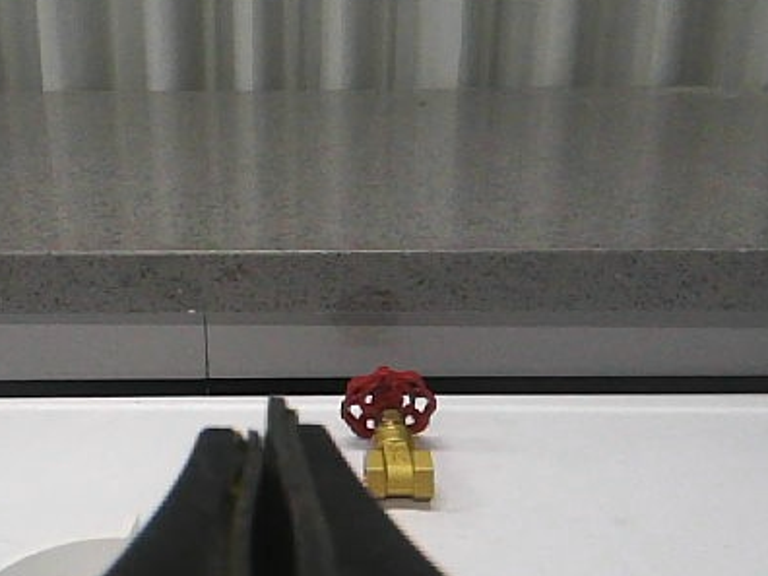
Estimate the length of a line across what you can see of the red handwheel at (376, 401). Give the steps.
True span ~ 5.0 cm
Edge pixels: (342, 406), (433, 395)
Span in pixels = sqrt((433 - 342)**2 + (406 - 395)**2) = 92 px
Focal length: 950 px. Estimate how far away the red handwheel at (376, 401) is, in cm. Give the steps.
Distance = focal length * true span / span in pixels = 950 * 5.0 / 92 = 51.6 cm
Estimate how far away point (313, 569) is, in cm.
8.6
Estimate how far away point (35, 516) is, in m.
0.48
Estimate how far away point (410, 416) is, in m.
0.53
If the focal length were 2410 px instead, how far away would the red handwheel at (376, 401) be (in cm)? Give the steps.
Distance = focal length * true span / span in pixels = 2410 * 5.0 / 92 = 131.0 cm
